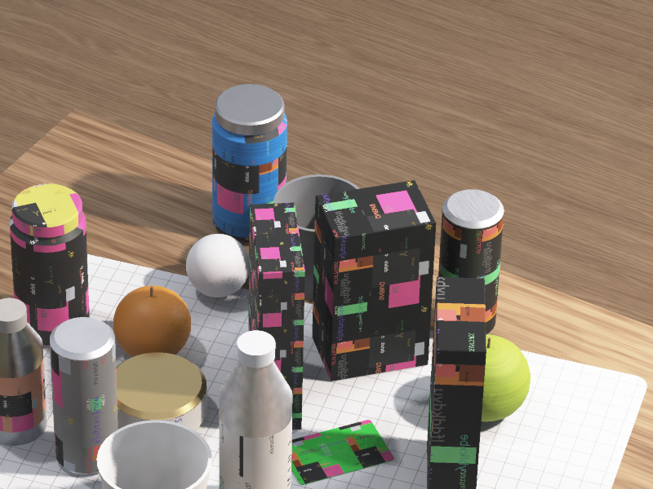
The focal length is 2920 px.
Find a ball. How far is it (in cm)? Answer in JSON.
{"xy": [217, 265], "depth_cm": 257.7}
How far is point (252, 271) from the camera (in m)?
2.44
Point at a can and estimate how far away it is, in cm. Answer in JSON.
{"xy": [82, 391], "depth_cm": 236.9}
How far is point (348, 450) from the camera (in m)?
2.46
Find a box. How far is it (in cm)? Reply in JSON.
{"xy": [456, 383], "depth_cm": 230.7}
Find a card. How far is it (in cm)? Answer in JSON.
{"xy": [338, 451], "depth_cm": 246.0}
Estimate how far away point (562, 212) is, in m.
3.76
